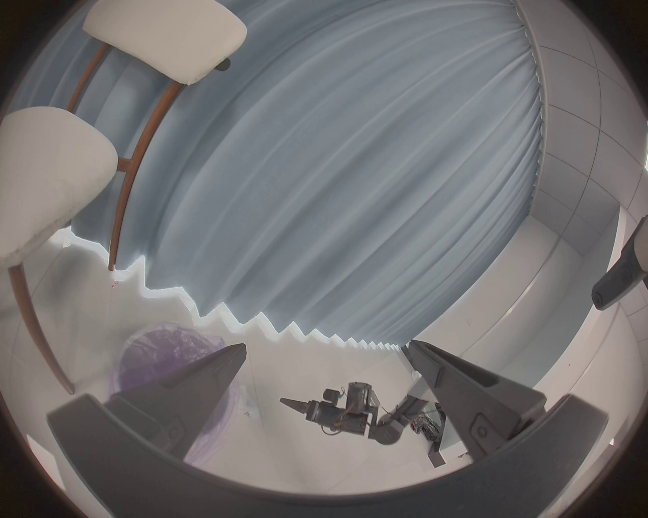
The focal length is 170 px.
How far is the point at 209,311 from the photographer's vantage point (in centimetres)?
55.8

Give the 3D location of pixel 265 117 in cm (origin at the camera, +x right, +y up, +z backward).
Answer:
(-13.4, 32.8, -31.9)

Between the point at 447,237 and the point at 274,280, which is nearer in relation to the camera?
the point at 274,280

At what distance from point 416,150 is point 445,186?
346 mm

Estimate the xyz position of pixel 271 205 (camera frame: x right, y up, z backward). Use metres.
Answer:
(-0.139, 0.145, -0.439)

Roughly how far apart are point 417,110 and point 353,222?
48.5 cm

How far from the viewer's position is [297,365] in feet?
2.512

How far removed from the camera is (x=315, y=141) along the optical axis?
398 mm

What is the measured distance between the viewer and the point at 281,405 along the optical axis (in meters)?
0.535

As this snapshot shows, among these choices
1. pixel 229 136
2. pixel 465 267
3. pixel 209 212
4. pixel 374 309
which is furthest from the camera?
pixel 465 267

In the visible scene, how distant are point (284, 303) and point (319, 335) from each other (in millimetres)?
461

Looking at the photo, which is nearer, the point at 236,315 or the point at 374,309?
the point at 236,315

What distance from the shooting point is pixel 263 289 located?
622 millimetres

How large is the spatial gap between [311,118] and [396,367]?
208.7cm

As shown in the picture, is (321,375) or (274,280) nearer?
(274,280)

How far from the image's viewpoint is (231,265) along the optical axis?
1.594 feet

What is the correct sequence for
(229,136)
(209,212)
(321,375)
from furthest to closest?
(321,375) → (209,212) → (229,136)

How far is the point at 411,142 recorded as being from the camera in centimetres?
46.3

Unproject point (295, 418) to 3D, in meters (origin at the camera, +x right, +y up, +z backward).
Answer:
(-0.111, -0.612, -0.523)

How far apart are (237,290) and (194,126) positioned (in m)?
0.574

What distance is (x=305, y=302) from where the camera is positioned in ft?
2.465

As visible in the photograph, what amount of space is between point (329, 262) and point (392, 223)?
0.296m

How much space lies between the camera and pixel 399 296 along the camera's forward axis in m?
1.099
